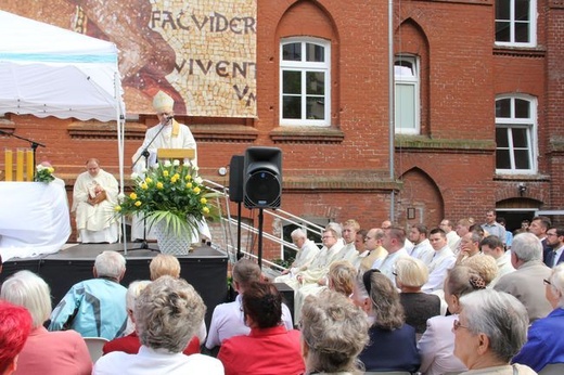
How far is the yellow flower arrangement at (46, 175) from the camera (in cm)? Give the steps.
Edges: (34, 177), (55, 177)
True span ≈ 25.6 cm
Span in pixels = 55 - 34 = 21 px
Focal length ≈ 720 px
Distance = focal length × true span / span in pixels = 720 × 25.6 / 21 = 877.7 cm
